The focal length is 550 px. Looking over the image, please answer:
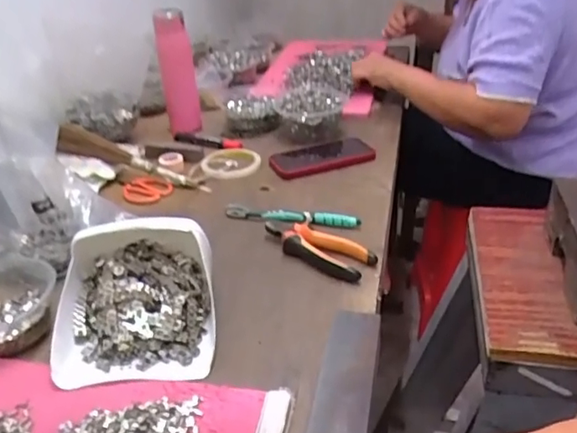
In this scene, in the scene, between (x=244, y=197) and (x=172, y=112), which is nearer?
(x=244, y=197)

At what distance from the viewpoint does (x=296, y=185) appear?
0.852 metres

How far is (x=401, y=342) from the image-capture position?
1.496 m

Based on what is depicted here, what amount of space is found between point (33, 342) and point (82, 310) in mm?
54

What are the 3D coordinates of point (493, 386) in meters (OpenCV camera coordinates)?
(0.225, 0.186, 0.602)

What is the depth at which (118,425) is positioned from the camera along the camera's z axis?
17.74 inches

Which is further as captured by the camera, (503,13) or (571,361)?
(503,13)

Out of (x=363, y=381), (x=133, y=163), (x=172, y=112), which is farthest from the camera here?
(x=172, y=112)

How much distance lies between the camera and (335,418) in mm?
461

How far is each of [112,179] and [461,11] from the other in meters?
0.880

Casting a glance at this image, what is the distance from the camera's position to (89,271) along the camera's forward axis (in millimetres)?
608

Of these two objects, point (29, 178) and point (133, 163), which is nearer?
point (29, 178)

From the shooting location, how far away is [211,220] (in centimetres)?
76.7

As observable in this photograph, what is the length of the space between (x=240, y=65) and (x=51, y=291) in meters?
0.774

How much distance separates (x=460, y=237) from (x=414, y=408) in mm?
715

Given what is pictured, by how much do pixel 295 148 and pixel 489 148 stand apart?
1.342ft

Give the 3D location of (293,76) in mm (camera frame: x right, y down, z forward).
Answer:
(10, -310, 1220)

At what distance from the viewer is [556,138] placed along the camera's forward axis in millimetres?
1103

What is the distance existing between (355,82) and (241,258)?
650 millimetres

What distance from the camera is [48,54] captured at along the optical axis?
3.048 ft

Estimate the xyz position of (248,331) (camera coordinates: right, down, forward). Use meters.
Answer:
(-0.041, 0.118, 0.567)

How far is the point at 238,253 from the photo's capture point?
0.683 meters

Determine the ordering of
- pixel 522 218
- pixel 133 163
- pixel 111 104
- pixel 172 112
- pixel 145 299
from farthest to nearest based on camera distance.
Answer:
pixel 172 112 → pixel 111 104 → pixel 133 163 → pixel 522 218 → pixel 145 299
